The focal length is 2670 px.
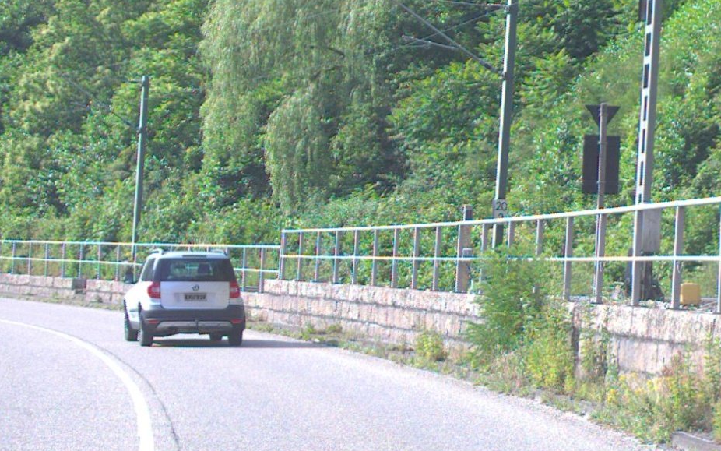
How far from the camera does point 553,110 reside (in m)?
77.6

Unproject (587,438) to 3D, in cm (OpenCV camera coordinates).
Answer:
(188, 176, 2203)

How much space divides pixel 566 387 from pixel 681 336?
9.22 feet

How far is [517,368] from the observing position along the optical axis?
30946mm

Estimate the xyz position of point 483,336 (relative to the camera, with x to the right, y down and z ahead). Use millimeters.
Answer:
(1542, 1382, 33261)

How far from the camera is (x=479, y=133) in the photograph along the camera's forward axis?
7979 centimetres

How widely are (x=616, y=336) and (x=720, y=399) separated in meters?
6.51

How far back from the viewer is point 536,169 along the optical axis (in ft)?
249

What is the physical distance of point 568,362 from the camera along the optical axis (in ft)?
92.9

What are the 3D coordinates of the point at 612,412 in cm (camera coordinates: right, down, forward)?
(234, 173, 2472)

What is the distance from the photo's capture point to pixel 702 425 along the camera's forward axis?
71.1 ft

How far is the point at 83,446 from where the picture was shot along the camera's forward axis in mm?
21284

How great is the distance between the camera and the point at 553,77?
78.0 metres

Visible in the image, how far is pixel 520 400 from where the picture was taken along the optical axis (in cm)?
2757
